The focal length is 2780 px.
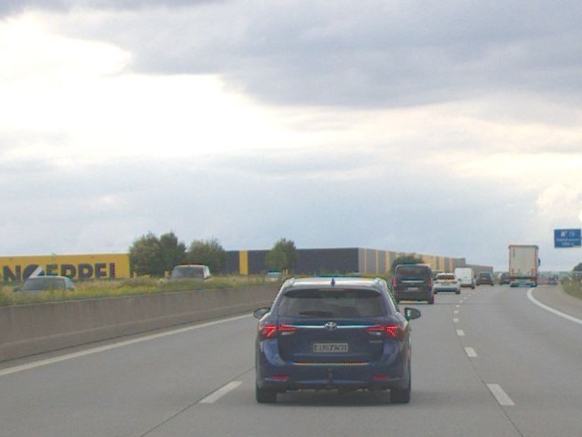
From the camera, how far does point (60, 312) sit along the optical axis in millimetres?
51267

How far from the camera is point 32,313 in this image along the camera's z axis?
47.9m

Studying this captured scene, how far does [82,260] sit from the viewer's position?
60311 millimetres

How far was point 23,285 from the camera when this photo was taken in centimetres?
4919

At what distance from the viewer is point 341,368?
2948 cm

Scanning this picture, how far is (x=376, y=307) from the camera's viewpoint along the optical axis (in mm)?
29487

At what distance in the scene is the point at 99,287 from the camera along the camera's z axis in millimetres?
60954

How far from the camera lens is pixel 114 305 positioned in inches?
2359
